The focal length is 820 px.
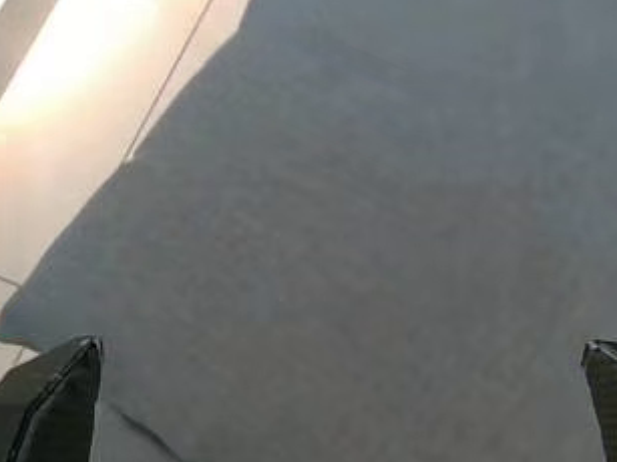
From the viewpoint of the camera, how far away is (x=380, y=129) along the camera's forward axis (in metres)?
0.440

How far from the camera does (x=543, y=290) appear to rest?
1.191 ft

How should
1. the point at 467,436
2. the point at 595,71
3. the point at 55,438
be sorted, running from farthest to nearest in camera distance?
the point at 595,71
the point at 467,436
the point at 55,438

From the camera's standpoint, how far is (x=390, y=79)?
49.0 centimetres

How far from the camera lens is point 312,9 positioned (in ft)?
1.983

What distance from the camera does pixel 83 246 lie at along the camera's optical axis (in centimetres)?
46.0

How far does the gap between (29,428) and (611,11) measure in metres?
0.475

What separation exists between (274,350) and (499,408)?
0.345 feet

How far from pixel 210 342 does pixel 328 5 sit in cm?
30.8

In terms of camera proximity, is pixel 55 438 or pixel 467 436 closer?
pixel 55 438

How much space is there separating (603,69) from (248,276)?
23.0 centimetres

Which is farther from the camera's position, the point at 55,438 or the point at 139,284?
the point at 139,284

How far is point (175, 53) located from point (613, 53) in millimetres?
910

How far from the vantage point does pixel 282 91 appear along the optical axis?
490 millimetres

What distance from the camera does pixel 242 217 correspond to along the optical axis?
0.427 metres

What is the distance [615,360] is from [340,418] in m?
0.262

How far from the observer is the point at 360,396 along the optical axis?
1.167ft

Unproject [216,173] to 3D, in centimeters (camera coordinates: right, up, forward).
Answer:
(-5.1, 3.2, 45.2)

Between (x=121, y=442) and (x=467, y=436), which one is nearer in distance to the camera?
(x=467, y=436)

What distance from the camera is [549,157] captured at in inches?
16.42

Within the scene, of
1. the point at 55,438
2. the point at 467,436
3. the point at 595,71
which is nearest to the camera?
the point at 55,438

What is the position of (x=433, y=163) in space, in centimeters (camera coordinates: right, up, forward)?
(6.2, 3.4, 41.5)

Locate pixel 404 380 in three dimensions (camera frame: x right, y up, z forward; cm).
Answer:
(4.1, -6.5, 35.3)
